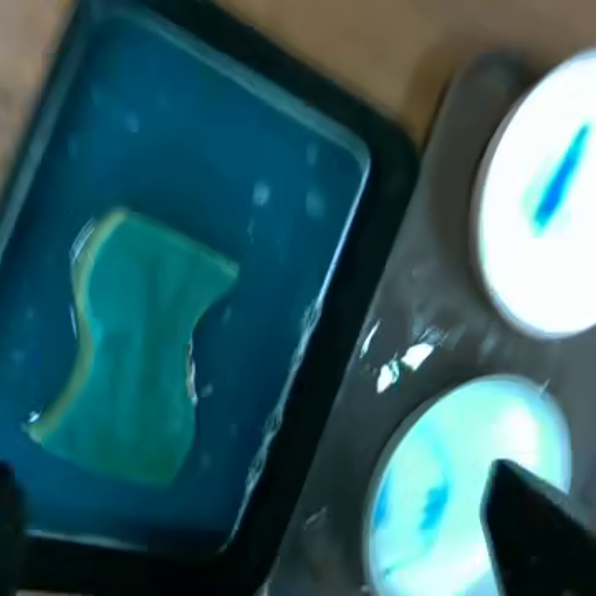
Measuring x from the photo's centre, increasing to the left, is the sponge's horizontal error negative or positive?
positive
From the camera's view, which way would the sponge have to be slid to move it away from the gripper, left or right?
left
